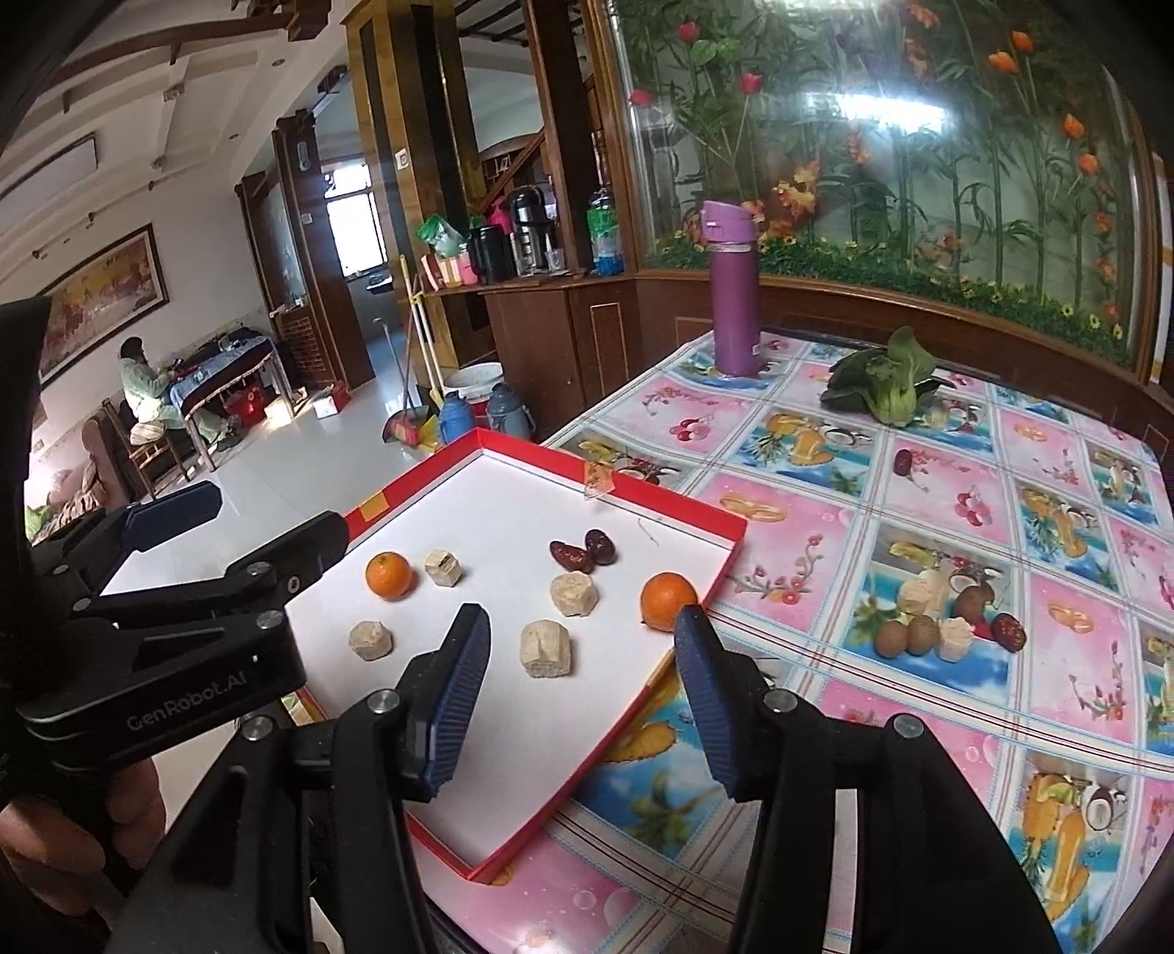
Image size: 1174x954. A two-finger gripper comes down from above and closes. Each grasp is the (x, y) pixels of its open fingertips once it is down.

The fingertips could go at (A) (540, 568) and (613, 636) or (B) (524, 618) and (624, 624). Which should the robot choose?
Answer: A

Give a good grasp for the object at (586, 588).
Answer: [[536, 605], [614, 592]]

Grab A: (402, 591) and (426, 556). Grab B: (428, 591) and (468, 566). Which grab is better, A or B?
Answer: B

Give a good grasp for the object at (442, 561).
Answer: [[432, 607], [462, 553]]

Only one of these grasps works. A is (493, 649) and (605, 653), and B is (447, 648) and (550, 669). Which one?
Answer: A

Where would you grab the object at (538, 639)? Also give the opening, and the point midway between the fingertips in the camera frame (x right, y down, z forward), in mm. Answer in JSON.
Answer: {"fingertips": [[505, 658], [590, 656]], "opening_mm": 48, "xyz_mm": [-19, 89, 237]}

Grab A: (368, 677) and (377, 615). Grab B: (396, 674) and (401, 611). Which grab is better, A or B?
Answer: A

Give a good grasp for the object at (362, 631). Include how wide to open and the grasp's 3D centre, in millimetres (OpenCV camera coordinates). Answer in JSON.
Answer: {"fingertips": [[345, 665], [401, 624]], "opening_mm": 47, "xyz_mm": [-131, 94, 253]}

